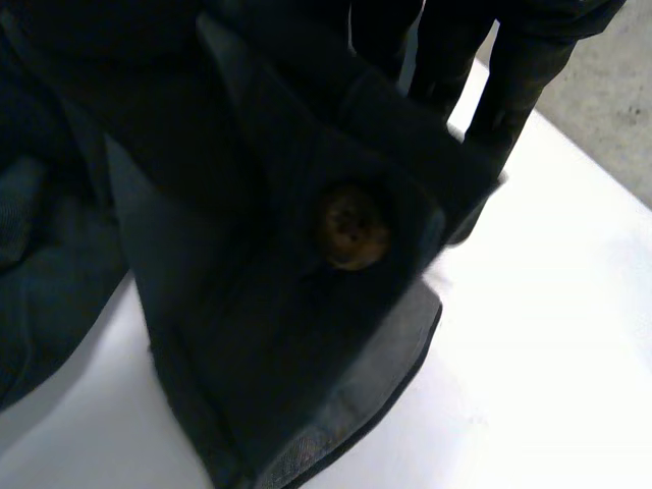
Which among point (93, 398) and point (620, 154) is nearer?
point (93, 398)

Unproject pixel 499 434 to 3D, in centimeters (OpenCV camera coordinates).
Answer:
(8.0, 8.8, 18.1)

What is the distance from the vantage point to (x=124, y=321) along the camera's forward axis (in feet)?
0.460

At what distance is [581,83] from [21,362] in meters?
0.700

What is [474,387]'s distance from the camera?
0.630ft

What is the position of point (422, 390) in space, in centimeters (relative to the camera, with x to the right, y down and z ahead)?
(4.4, 6.6, 17.7)

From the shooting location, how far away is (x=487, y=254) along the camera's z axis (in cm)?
27.3

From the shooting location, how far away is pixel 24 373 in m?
0.119

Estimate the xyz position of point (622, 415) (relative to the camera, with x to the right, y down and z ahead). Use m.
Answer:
(0.173, 0.100, 0.229)

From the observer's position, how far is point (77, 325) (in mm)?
133

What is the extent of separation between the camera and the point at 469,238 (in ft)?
0.896

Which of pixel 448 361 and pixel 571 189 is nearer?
pixel 448 361

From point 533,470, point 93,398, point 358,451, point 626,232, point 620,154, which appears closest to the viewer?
point 93,398

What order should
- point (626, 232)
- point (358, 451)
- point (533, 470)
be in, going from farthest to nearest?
point (626, 232)
point (533, 470)
point (358, 451)

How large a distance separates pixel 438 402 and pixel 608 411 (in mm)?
124

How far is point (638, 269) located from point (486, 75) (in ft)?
1.183

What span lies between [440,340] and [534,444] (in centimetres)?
6.2

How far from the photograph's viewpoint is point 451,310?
0.220 meters

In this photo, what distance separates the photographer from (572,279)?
0.999ft

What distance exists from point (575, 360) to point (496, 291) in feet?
0.199

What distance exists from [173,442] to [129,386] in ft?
0.074

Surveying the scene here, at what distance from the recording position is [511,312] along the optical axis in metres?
0.243
